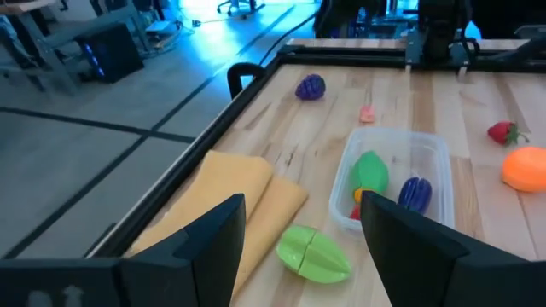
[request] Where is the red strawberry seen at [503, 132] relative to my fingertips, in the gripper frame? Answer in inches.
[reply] You'd move 12.6 inches right, 1.9 inches down and 11.5 inches forward.
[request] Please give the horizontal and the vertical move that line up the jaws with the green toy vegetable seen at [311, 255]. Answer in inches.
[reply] 1.0 inches right and 5.3 inches down.
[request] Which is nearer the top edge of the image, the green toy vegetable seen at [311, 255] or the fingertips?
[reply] The fingertips are nearer the top of the image than the green toy vegetable seen at [311, 255].
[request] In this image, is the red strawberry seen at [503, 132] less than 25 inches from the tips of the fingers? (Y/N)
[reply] Y
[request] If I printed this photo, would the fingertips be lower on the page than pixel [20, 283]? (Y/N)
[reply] N.
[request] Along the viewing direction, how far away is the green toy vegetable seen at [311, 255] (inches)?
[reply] The depth is 11.0 inches.
